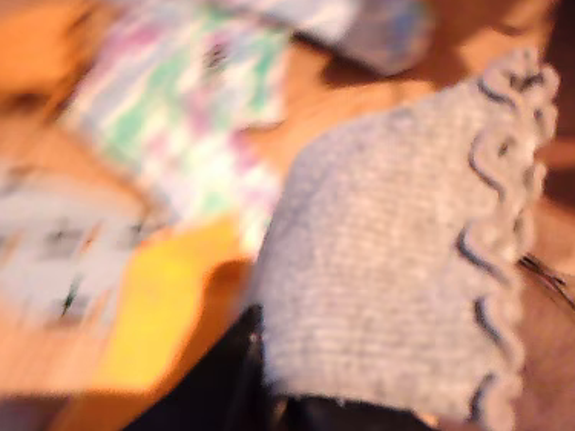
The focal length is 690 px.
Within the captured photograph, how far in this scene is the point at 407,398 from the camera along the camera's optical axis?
0.099m

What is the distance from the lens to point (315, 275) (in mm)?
114

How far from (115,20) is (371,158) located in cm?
38.4

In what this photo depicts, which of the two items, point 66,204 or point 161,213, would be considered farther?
point 161,213

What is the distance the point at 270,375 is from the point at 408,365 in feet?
0.068

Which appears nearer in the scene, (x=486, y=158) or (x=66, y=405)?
(x=486, y=158)

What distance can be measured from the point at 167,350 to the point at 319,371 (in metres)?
0.217

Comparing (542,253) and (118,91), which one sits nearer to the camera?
(118,91)

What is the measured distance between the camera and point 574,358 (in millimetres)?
1174

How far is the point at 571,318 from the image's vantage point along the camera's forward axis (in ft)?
3.975

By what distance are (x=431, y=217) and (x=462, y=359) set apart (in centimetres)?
2.5

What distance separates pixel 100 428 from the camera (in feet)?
0.977

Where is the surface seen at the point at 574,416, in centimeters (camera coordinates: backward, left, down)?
(-112.8, -44.3, 31.0)

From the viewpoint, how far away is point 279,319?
11.4 cm

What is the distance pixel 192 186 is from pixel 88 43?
5.59 inches

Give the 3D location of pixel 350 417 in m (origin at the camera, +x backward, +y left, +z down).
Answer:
(-0.091, -0.008, 0.026)

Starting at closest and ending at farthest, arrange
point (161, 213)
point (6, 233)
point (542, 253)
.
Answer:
point (6, 233) < point (161, 213) < point (542, 253)

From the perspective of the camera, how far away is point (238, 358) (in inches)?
4.28

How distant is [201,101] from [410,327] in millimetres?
304

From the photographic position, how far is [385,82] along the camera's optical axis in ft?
1.492

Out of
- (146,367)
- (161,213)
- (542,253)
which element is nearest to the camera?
(146,367)

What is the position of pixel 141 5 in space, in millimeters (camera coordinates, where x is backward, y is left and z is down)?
(-448, 96, -139)

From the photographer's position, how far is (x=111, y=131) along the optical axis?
0.396 meters
